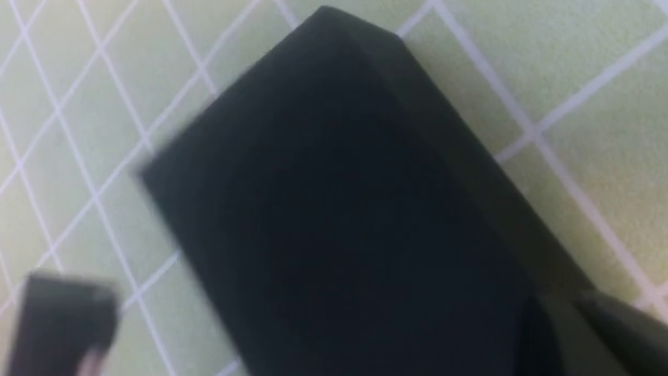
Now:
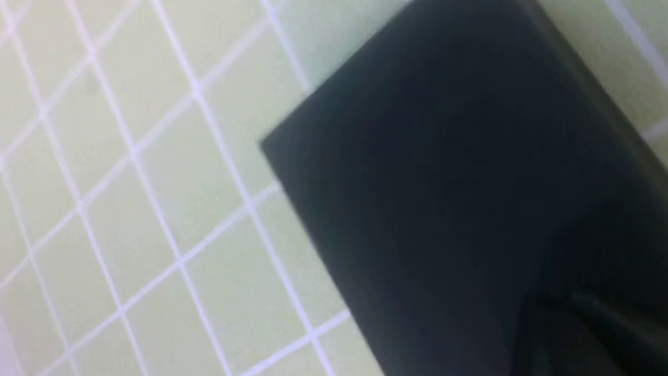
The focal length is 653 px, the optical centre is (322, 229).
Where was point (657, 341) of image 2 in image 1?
on the gripper
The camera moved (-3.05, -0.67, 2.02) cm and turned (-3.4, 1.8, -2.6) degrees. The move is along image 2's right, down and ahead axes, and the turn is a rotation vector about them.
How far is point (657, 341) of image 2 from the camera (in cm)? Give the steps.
In image 1: it moves with the camera, so can't triangulate
Depth: about 8.9 cm
